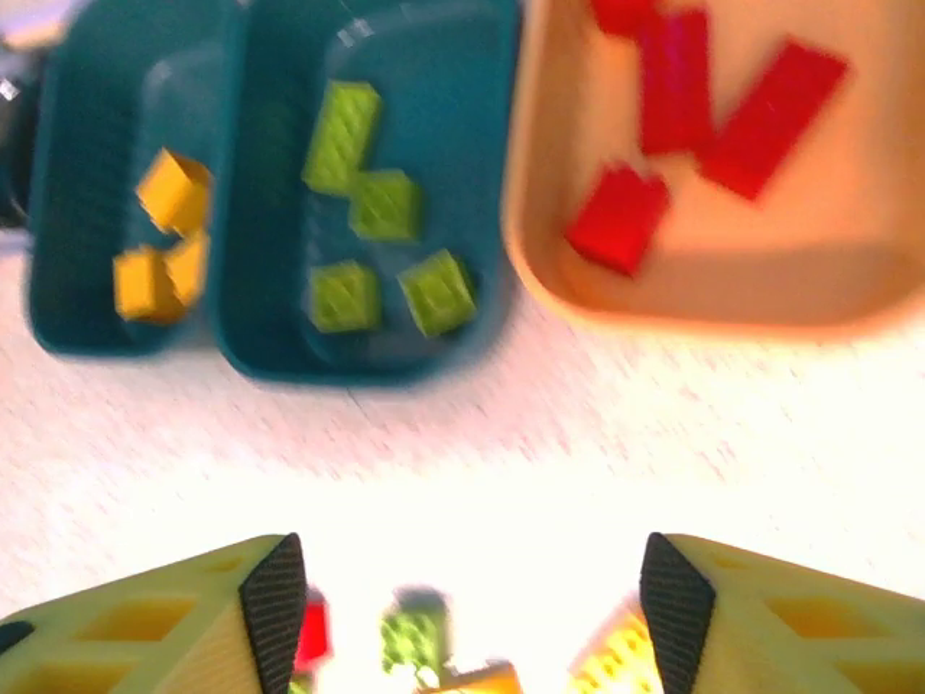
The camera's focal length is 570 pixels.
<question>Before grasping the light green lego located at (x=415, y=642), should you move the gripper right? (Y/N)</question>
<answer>N</answer>
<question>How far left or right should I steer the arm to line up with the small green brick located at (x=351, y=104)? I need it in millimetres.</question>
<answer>71 mm left, roughly.</answer>
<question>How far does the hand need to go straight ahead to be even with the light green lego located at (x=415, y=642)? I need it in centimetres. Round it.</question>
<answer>Roughly 12 cm ahead of the tips.</answer>
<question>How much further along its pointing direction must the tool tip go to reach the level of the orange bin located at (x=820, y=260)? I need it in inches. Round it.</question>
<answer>Around 7 in to go.</answer>
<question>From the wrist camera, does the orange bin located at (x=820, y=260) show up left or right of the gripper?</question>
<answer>Easy: right.</answer>
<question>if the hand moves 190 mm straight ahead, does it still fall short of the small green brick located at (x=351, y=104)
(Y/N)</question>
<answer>Y</answer>
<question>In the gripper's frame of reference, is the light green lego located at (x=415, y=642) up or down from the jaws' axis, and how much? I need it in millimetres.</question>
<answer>The gripper should go 187 mm down.</answer>
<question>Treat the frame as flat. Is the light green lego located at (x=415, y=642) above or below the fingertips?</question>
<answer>In the frame, the light green lego located at (x=415, y=642) is below the fingertips.</answer>
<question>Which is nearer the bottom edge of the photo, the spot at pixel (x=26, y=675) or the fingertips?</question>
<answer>The spot at pixel (x=26, y=675) is nearer the bottom of the photo than the fingertips.</answer>
